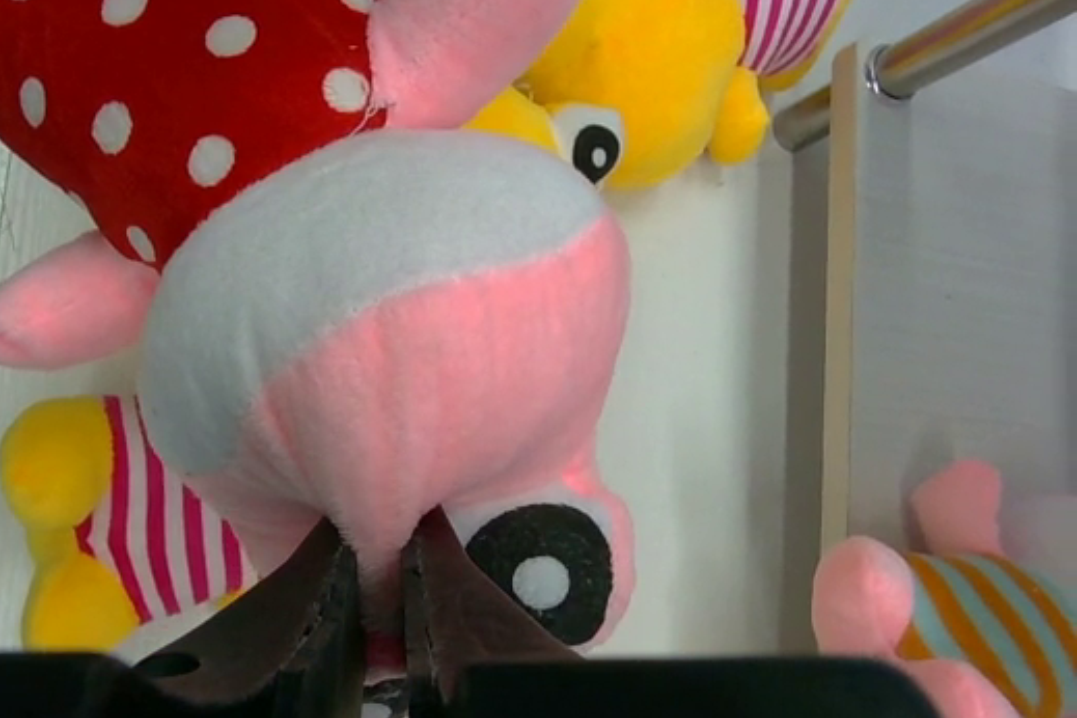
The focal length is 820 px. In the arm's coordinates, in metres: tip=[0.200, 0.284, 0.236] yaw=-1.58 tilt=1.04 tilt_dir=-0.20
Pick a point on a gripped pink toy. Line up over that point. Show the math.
Gripped pink toy: at (374, 295)
Where the gripper would land: (252, 510)
Error right in the image ≈ -0.011 m (as if seen from straight overhead; perspective puts the point's pixel right of the landing spot)
Error up in the image ≈ 0.030 m
Image right, in the arm's axes = (cos(yaw), sin(yaw)) = (cos(-1.58), sin(-1.58)) = (-0.009, -1.000)
Image up, in the arm's axes = (-sin(yaw), cos(yaw)) = (1.000, -0.009)
Move = error right · image right + error up · image up = -0.011 · (-0.009, -1.000) + 0.030 · (1.000, -0.009) = (0.030, 0.011) m
Goal = tip + move = (0.200, 0.284) + (0.030, 0.011) = (0.230, 0.295) m
Length of the move = √(0.030² + 0.011²) = 0.032 m
Already lined up (within 0.02 m)? 0.032 ≥ 0.02, so no
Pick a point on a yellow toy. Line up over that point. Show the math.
Yellow toy: at (129, 550)
Where the gripper would land: (252, 510)
Error right in the image ≈ -0.048 m
Error up in the image ≈ -0.013 m
Image right, in the arm's axes = (cos(yaw), sin(yaw)) = (cos(-1.58), sin(-1.58)) = (-0.009, -1.000)
Image up, in the arm's axes = (-sin(yaw), cos(yaw)) = (1.000, -0.009)
Move = error right · image right + error up · image up = -0.048 · (-0.009, -1.000) + (-0.013) · (1.000, -0.009) = (-0.013, 0.048) m
Goal = tip + move = (0.200, 0.284) + (-0.013, 0.048) = (0.187, 0.332) m
Length of the move = √((-0.013)² + 0.048²) = 0.050 m
Already lined up (within 0.02 m)? 0.050 ≥ 0.02, so no
